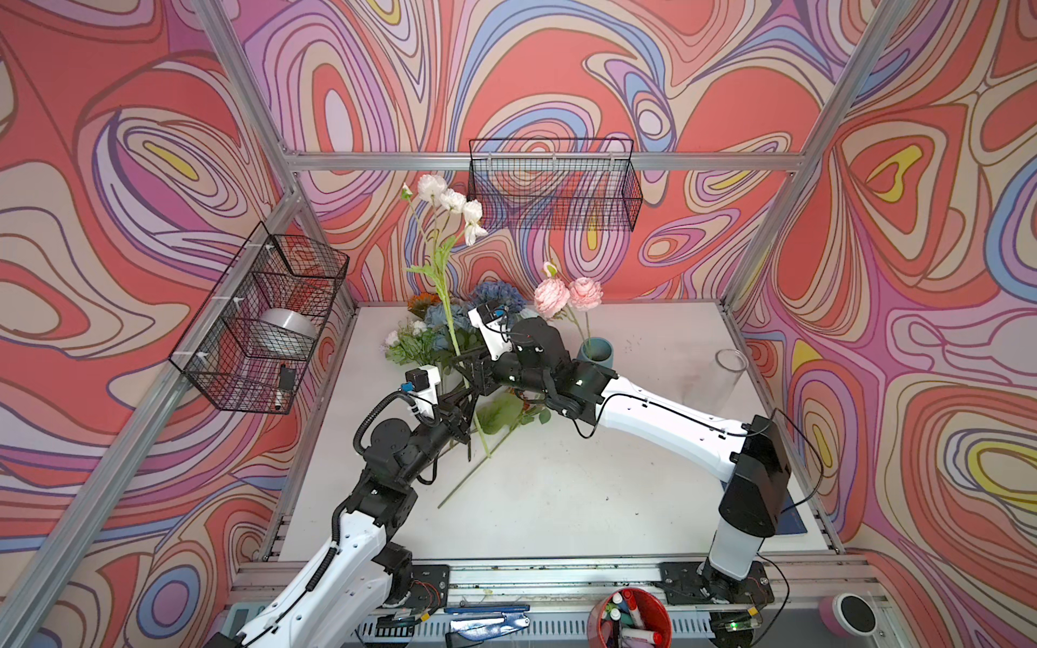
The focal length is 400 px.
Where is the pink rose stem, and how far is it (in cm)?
(554, 298), 74.3 cm
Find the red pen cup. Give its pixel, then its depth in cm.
(631, 617), 65.0 cm
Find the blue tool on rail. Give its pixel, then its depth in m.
(471, 622), 0.690 m
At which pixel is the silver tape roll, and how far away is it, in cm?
(286, 332), 71.2 cm
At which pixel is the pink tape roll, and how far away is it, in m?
(834, 619), 0.681 m
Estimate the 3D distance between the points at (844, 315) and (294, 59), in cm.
123.0
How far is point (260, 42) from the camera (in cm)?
75.5
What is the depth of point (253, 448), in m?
0.822
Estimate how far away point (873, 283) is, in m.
0.759
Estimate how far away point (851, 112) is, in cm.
83.1
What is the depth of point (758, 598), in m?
0.729
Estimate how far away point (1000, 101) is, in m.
0.561
